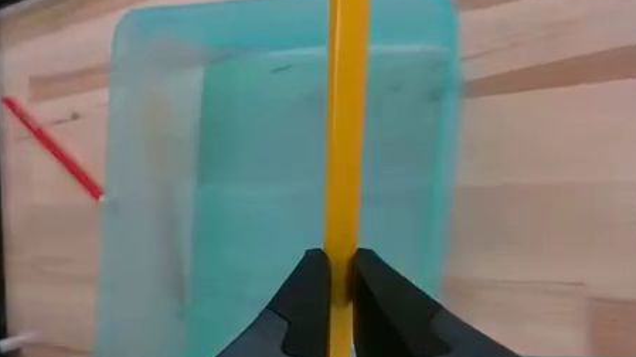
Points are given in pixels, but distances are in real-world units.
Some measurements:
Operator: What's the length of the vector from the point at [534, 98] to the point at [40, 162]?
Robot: 39.2 cm
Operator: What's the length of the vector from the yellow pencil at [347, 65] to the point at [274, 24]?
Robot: 21.3 cm
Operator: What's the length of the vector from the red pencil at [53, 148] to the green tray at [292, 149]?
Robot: 23.7 cm
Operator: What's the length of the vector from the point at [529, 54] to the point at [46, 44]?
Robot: 38.3 cm
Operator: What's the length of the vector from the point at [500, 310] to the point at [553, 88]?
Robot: 10.9 cm
